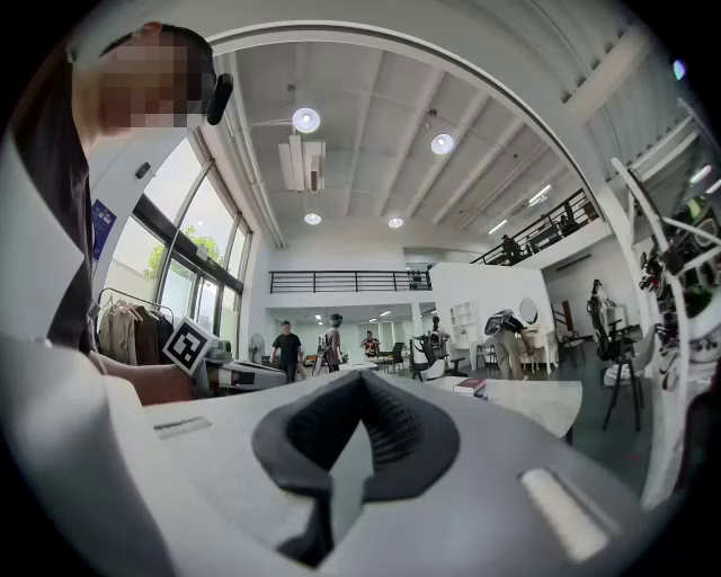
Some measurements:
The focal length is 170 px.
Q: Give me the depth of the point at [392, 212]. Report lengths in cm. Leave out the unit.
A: 736
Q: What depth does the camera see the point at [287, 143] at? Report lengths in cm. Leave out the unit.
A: 301
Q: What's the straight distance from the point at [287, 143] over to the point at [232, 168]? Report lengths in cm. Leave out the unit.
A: 135
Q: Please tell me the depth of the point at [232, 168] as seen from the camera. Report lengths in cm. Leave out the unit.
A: 268
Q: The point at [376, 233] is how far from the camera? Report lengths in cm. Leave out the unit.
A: 715
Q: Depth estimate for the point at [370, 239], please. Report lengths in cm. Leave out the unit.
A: 700
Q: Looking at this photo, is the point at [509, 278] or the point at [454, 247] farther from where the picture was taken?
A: point at [454, 247]
